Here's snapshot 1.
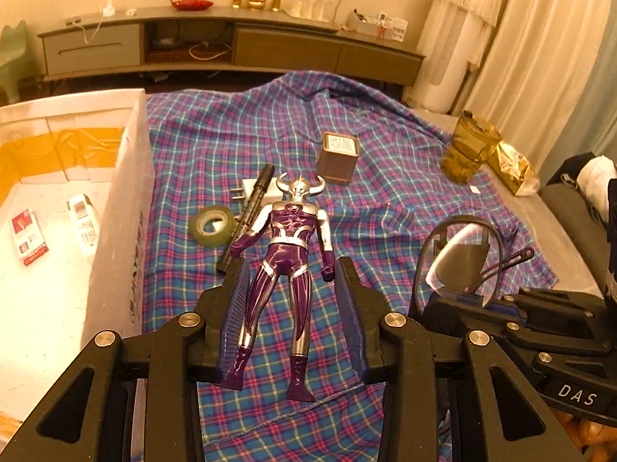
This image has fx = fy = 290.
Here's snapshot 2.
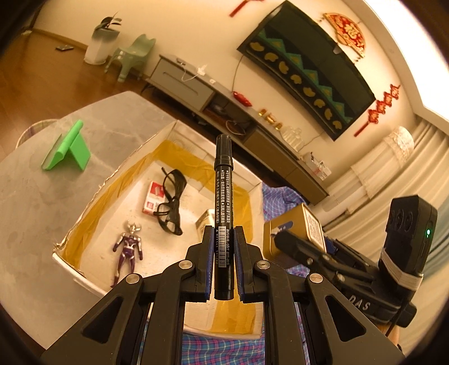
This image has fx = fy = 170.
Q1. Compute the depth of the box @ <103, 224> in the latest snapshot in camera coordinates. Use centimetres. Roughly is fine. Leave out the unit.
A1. 21

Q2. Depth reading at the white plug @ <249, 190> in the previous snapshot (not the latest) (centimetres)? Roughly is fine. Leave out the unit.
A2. 32

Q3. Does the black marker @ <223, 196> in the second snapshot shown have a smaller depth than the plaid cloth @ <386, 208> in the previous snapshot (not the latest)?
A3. yep

